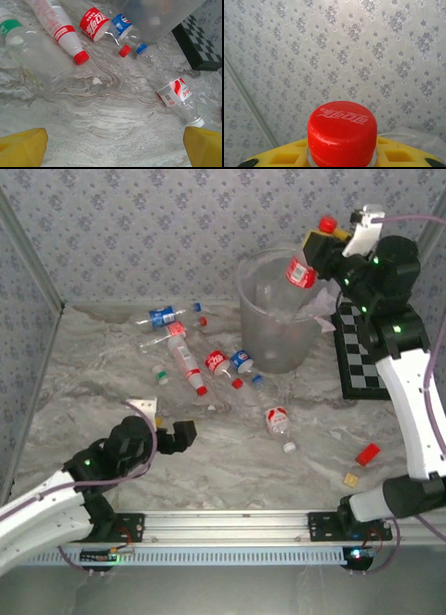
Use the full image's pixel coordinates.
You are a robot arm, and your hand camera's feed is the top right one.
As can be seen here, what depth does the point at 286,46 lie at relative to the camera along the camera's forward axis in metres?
0.560

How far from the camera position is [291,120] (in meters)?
0.765

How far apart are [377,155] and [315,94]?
551 millimetres

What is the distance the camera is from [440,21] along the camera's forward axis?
1.095 ft

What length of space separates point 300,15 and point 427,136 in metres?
0.498

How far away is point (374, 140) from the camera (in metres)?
0.063

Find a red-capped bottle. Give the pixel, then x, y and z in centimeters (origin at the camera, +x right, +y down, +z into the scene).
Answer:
(342,135), at (0.3, 2.1, 5.8)

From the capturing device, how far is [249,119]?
819 mm

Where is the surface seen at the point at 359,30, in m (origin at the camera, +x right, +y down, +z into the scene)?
(0.069, -0.150, 0.421)

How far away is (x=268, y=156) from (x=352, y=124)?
1.58 inches

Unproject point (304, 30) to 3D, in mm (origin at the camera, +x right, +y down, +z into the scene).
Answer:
(-101, -176, 497)

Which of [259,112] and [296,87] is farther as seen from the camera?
[259,112]

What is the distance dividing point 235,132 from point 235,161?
0.142m

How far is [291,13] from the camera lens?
1.608ft

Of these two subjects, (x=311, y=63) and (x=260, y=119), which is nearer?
(x=311, y=63)

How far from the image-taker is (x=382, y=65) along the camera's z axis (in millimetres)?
437

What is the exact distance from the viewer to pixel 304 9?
46.4 cm
